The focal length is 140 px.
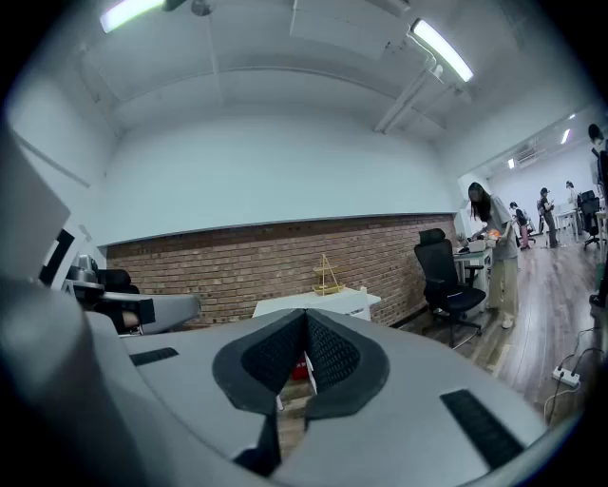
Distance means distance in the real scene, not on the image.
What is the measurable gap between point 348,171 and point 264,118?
116.5 cm

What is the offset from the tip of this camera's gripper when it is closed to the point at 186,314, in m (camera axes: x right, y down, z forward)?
(-0.126, 0.028, 0.018)

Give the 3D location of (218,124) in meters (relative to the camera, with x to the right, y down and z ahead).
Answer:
(-1.004, -1.346, 1.229)

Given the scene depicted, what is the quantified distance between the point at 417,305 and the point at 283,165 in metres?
2.390

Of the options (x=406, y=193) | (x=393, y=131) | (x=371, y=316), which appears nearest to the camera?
(x=371, y=316)

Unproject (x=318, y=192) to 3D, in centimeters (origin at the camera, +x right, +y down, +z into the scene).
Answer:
(12.4, -47.3, 134.6)

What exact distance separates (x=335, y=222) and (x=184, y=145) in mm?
1875

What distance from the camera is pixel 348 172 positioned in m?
1.460

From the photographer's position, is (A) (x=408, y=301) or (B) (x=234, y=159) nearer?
(B) (x=234, y=159)

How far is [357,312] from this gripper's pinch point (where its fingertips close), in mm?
794

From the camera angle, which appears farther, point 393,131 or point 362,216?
point 393,131

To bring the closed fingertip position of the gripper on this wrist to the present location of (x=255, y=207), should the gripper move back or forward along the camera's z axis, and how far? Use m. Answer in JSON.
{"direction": "forward", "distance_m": 1.091}

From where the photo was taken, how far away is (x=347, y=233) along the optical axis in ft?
4.882

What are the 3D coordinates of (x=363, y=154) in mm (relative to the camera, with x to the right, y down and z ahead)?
(710, -1078, 1560)

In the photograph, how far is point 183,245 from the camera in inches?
44.20

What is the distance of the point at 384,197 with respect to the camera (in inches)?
59.95

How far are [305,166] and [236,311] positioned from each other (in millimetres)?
1523

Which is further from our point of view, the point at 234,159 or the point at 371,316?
the point at 371,316

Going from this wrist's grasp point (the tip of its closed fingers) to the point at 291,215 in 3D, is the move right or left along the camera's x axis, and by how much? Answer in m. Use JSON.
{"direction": "left", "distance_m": 0.123}

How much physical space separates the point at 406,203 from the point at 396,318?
1.446 meters

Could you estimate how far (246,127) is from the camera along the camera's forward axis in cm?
129.0

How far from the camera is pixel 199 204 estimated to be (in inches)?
43.03

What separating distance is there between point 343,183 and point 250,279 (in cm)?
131.3

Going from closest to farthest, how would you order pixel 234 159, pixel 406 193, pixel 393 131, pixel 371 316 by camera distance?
pixel 234 159 → pixel 371 316 → pixel 406 193 → pixel 393 131

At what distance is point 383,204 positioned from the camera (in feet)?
4.935

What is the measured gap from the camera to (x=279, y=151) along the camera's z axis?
1326 mm

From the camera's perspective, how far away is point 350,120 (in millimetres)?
1632
